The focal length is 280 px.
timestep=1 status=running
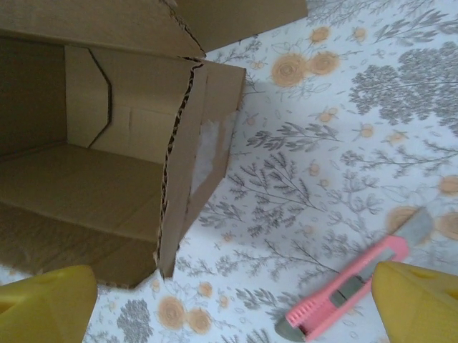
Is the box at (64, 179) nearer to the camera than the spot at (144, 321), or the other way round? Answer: The box at (64, 179)
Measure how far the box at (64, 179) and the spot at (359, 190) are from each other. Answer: Approximately 11.9 inches
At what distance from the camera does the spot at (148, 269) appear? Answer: Approximately 6.3 inches
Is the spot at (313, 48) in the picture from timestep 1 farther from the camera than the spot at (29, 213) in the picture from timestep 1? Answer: Yes
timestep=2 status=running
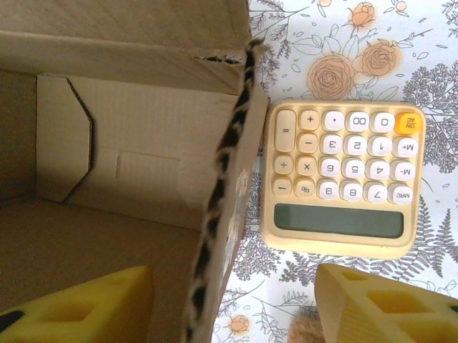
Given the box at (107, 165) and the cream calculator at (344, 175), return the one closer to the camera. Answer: The cream calculator
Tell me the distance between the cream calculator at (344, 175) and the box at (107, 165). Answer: Approximately 8.8 inches
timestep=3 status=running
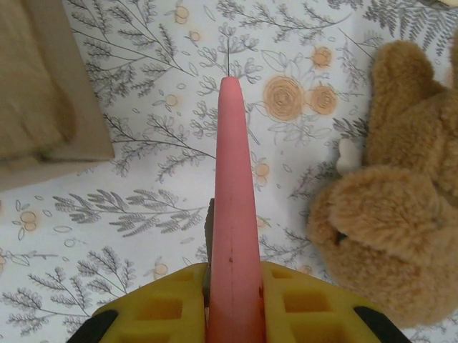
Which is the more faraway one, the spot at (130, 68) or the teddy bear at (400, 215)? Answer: The spot at (130, 68)
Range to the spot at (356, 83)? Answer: Approximately 10.5 inches
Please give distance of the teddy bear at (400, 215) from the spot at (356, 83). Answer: Approximately 6.0 inches
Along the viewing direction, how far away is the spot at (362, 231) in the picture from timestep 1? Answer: Approximately 11.4 inches
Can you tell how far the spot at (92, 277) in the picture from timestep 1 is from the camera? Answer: Approximately 3.7 inches
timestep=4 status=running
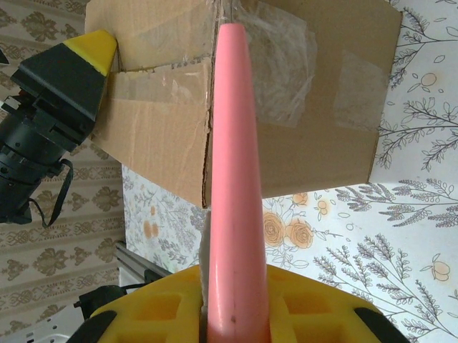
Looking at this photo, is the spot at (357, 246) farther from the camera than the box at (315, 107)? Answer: Yes
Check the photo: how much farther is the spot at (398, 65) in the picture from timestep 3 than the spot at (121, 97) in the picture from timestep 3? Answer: Approximately 1.4 inches
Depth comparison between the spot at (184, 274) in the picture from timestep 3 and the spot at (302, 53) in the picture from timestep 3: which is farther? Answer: The spot at (302, 53) in the picture from timestep 3
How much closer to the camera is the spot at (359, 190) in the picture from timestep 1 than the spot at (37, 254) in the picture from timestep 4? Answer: 14.2 inches
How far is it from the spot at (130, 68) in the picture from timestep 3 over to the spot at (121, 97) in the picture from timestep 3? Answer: Approximately 0.9 inches
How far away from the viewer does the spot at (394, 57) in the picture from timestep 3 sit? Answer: Approximately 9.6 inches
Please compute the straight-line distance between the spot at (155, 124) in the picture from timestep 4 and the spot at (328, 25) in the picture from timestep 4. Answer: Approximately 4.6 inches
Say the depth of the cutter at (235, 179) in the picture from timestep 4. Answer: Approximately 2.6 inches
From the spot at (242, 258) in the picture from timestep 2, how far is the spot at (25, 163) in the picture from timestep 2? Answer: Approximately 9.1 inches
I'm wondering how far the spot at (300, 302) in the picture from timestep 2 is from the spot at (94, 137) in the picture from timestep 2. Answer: Approximately 10.2 inches
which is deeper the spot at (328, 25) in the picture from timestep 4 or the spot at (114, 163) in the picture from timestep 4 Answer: The spot at (114, 163) in the picture from timestep 4
